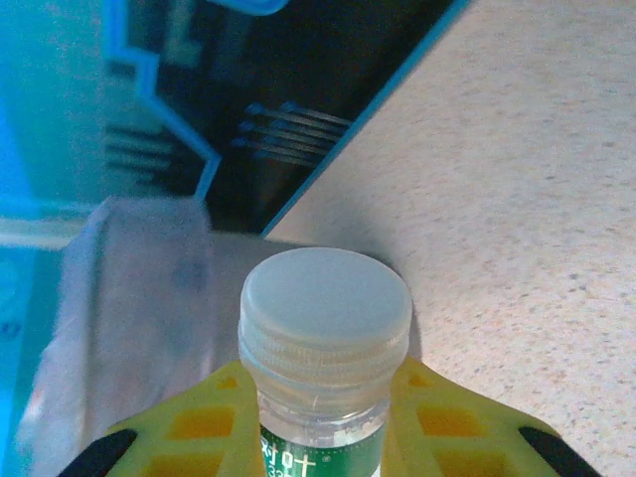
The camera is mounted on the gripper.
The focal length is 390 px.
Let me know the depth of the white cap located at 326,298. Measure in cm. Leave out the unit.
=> 8
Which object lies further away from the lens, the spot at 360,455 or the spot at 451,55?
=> spot at 451,55
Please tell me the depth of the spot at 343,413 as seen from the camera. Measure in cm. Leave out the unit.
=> 8
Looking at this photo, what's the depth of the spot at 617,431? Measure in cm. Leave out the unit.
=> 22
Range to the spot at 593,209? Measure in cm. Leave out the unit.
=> 24
